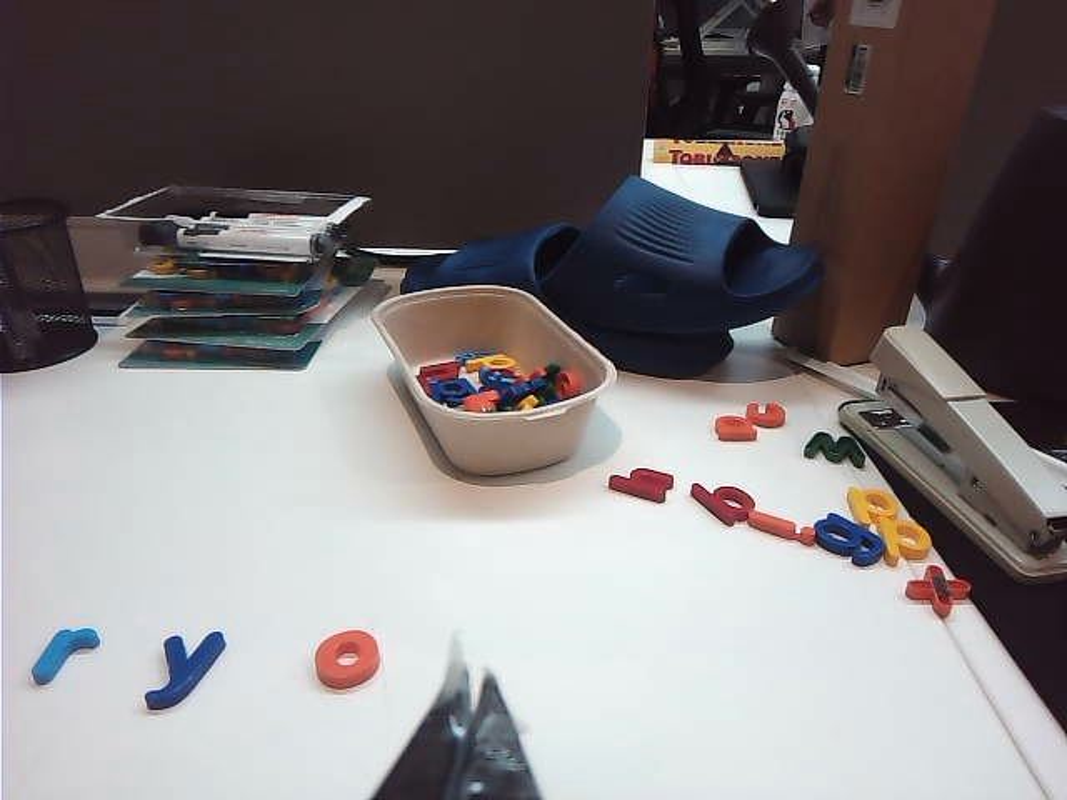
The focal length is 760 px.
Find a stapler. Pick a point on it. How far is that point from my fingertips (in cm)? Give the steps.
Where the fingertips would meet: pixel (472, 692), depth: about 9.6 cm
Stapler: pixel (931, 424), depth: about 40.9 cm
Ahead = object depth - fingertip depth = 40.9 - 9.6 = 31.3 cm
Right of the fingertips: about 21.7 cm
Down from the fingertips: about -2.3 cm
Total distance = sqrt(ahead^2 + right^2 + down^2) = sqrt(31.3^2 + 21.7^2 + (-2.3)^2) = 38.2 cm
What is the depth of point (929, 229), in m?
0.522
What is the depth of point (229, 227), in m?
0.583
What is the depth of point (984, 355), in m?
0.524
